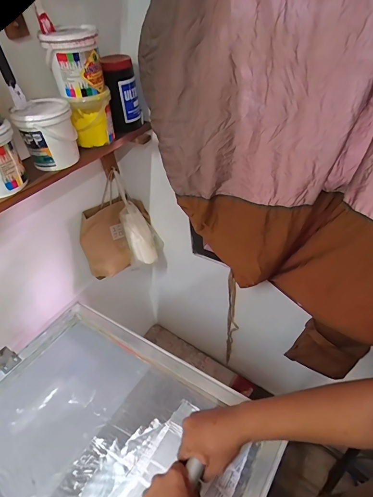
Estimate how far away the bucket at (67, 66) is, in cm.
71.1
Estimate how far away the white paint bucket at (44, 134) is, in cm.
70.7
